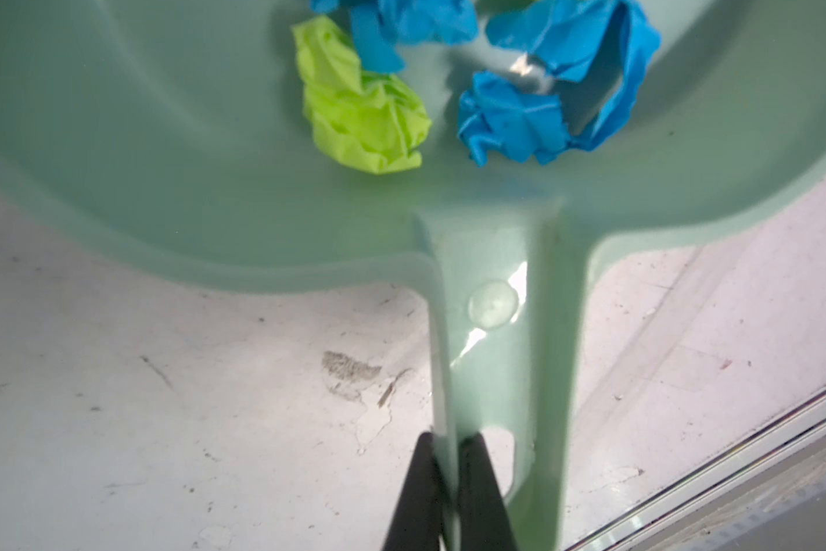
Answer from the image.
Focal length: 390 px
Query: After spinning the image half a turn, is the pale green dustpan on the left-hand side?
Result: no
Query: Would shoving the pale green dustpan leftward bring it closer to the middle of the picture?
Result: no
